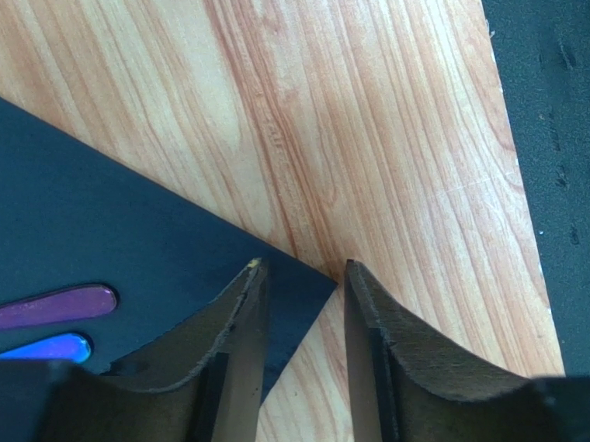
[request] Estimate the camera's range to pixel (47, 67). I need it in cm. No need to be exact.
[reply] 14 cm
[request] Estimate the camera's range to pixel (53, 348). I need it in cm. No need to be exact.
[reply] 17 cm
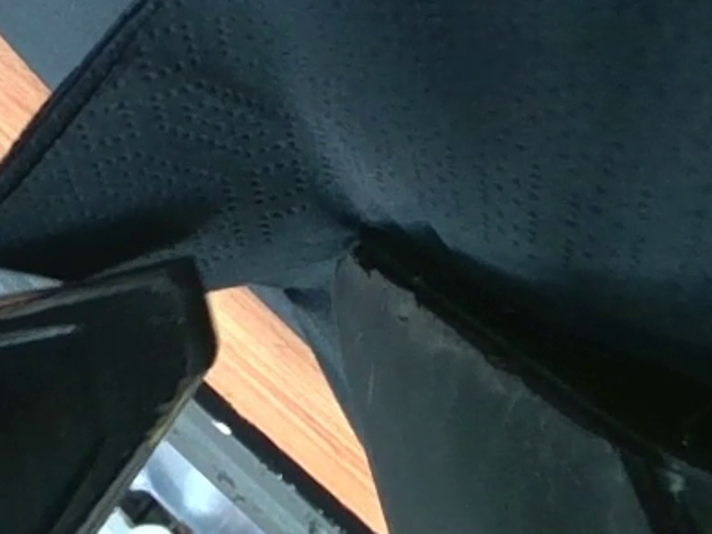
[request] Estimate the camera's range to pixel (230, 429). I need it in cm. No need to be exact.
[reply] 39 cm
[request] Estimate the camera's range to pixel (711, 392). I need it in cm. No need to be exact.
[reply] 10 cm
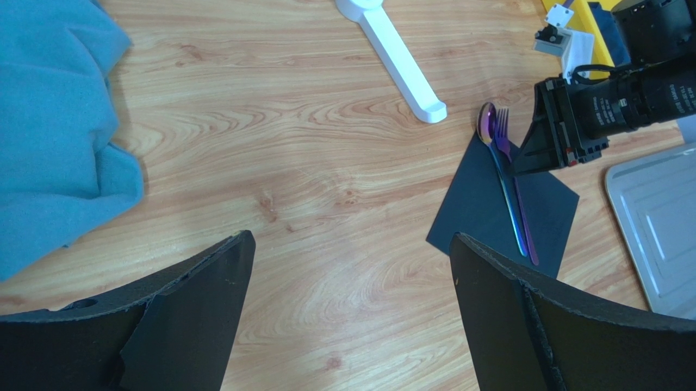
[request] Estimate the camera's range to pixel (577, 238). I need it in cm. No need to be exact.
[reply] 51 cm
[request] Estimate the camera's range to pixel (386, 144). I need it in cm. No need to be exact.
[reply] 43 cm
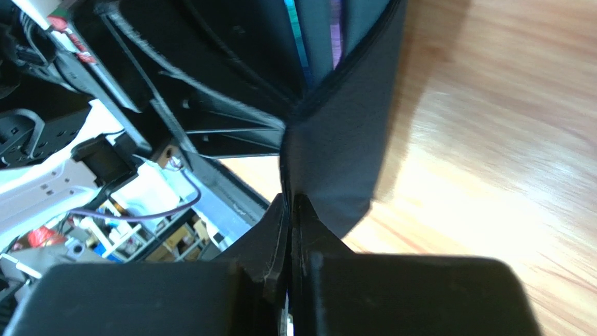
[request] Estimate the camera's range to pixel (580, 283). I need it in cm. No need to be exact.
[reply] 14 cm
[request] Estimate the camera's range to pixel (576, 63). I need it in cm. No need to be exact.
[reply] 9 cm
